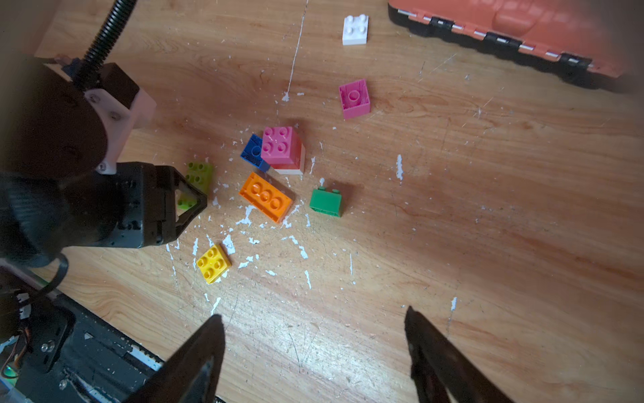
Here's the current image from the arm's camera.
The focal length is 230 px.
The three-part move needed to put the fingertips on the magenta brick located at (355,98) is 0.046 m right, 0.064 m up and 0.231 m forward.
In the gripper's forward direction, the gap from the tips to the green brick located at (326,204) measures 0.145 m.
The yellow brick located at (213,262) is positioned to the gripper's left.
Measured sideways from the fingers, the position of the green brick located at (326,204) is 0.009 m right.
The camera is separated from the yellow brick located at (213,262) by 0.274 m.
